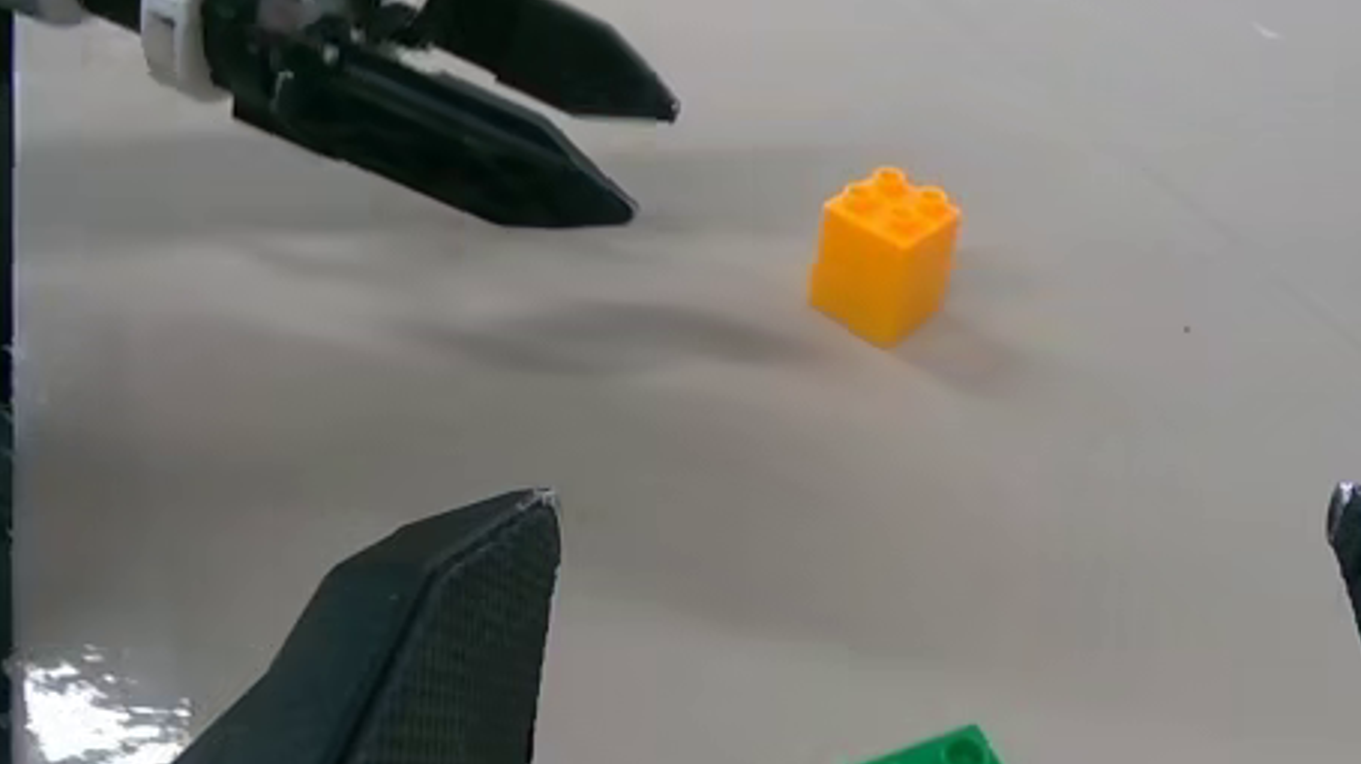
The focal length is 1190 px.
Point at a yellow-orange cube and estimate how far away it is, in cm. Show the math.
Pixel: (885, 256)
Edges: (869, 340), (899, 169)
Apparent size = sqrt((899 - 869)^2 + (340 - 169)^2) = 174 px
True size: about 5.1 cm
Depth = focal length * true size / apparent size = 1190 * 5.1 / 174 = 34.9 cm
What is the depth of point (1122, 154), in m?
0.473
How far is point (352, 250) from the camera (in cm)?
35.2
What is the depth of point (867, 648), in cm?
26.1
